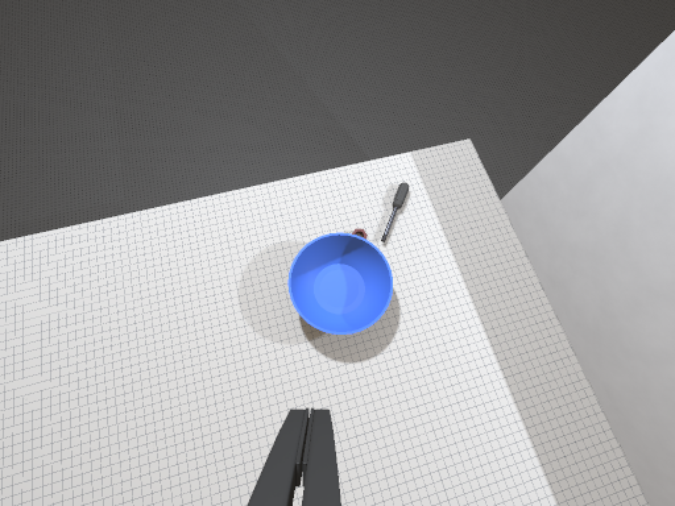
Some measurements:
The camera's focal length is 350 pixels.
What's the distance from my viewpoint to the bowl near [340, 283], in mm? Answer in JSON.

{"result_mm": 452}

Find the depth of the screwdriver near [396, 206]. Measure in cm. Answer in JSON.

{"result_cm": 48.6}

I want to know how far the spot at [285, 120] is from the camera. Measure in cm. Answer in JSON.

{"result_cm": 146.9}

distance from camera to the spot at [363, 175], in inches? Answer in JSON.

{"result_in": 20.2}

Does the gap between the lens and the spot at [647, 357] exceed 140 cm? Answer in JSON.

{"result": false}

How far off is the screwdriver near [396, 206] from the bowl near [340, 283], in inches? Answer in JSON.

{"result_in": 5.4}

